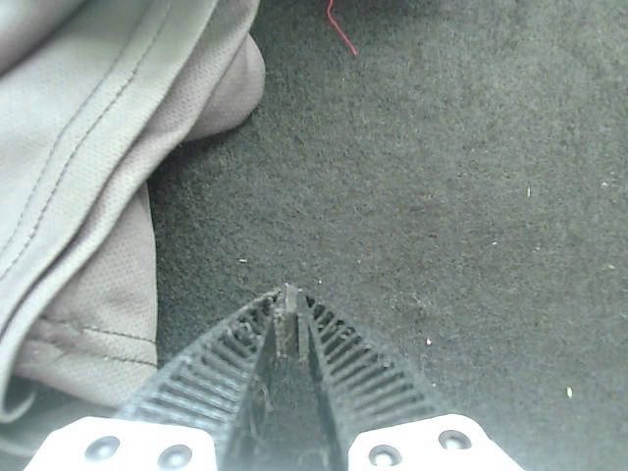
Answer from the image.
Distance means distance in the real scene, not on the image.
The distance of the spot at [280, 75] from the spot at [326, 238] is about 2.4 inches.
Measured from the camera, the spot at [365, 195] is 5.9 inches away.
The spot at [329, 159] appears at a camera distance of 6.0 inches.
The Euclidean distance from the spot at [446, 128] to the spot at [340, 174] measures 1.5 inches.
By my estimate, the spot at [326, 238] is 5.9 inches from the camera.
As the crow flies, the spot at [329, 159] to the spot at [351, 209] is 0.8 inches.
